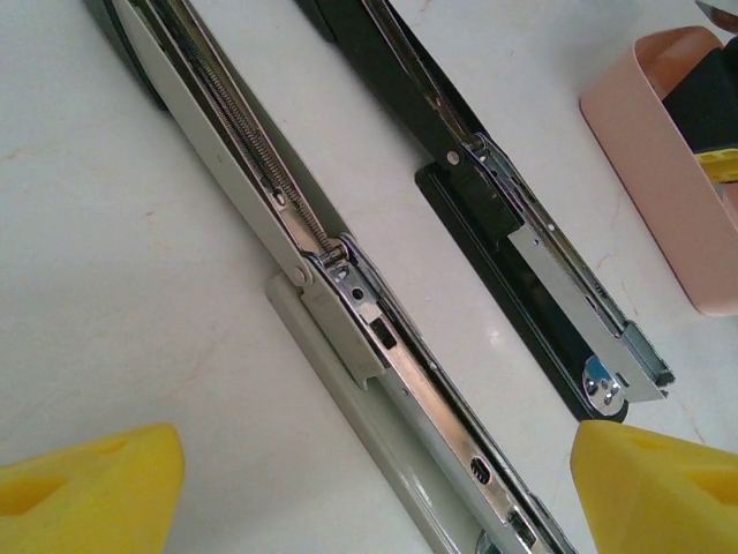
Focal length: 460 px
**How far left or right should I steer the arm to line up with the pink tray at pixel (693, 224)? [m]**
0.185 m right

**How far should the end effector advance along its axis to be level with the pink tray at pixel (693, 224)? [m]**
0.179 m

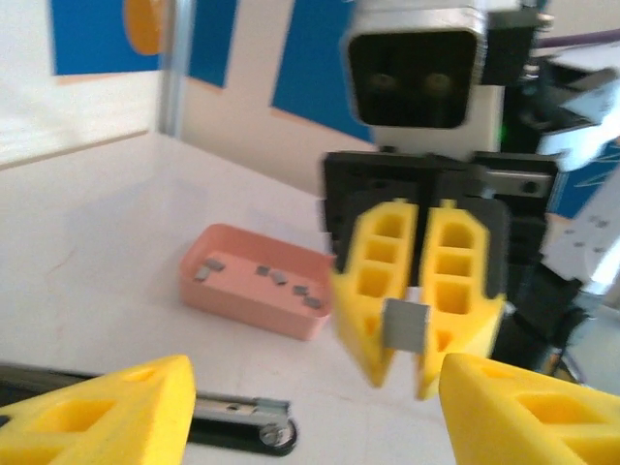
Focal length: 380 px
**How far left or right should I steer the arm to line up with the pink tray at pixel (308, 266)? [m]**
0.007 m left

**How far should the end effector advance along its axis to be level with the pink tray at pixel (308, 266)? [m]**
0.383 m

